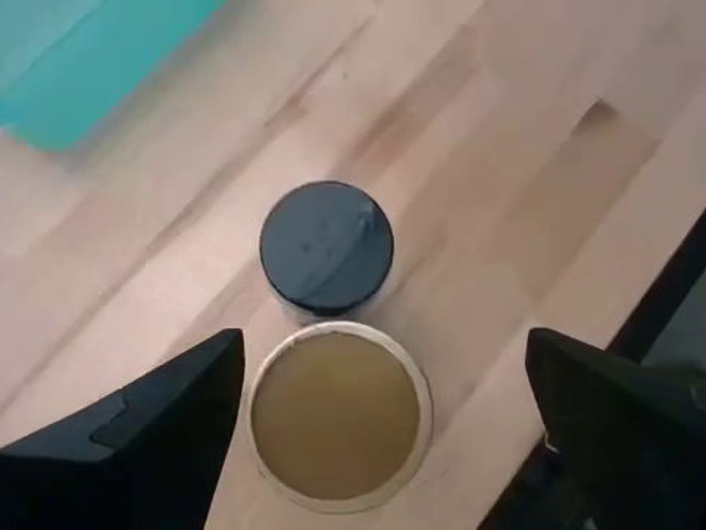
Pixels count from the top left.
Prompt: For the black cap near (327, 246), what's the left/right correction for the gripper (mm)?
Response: 14 left

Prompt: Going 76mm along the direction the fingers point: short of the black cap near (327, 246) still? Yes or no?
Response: No.

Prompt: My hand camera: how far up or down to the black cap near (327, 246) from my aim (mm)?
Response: 9 up

